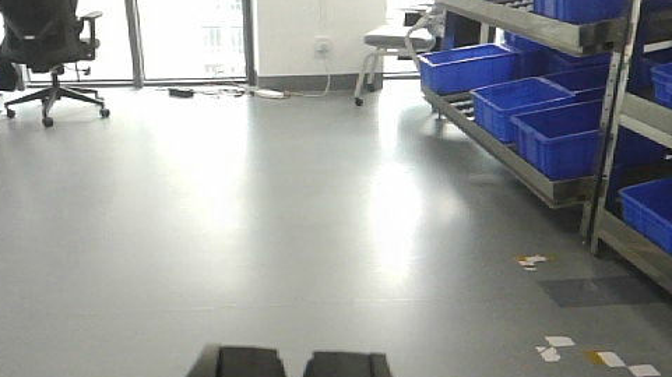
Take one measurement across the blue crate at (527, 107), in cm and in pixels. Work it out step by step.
Actual size ≈ 41.6 cm
Edge pixels: (475, 119), (573, 97)
Apparent size = √((573 − 475)² + (119 − 97)²) = 100 px
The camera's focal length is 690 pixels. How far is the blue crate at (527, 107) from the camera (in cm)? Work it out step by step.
Depth = focal length × actual size ÷ apparent size = 690 × 41.6 ÷ 100 = 287.0 cm
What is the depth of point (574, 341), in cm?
192.1
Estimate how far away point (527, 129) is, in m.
2.605
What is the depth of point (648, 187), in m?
2.178
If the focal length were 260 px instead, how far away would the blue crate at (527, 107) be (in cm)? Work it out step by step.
Depth = focal length × actual size ÷ apparent size = 260 × 41.6 ÷ 100 = 108.2 cm
